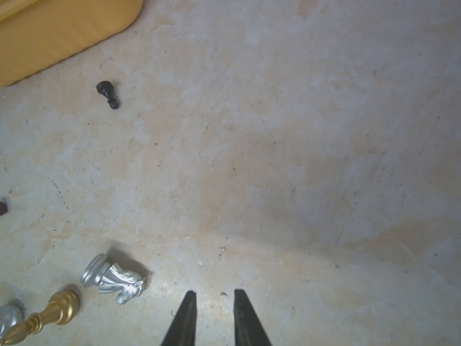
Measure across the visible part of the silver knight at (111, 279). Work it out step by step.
True size ~ 5.0 cm
Endpoints: (87, 265), (138, 296)
Apparent size = sqrt((138 - 87)**2 + (296 - 265)**2) = 60 px
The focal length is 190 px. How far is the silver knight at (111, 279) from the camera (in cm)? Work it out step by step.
Depth = focal length * true size / apparent size = 190 * 5.0 / 60 = 15.8 cm
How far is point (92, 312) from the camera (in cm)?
19.2
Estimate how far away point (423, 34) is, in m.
0.159
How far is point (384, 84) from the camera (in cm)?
16.1
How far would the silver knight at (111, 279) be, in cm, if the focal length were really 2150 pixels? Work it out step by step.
Depth = focal length * true size / apparent size = 2150 * 5.0 / 60 = 179.2 cm
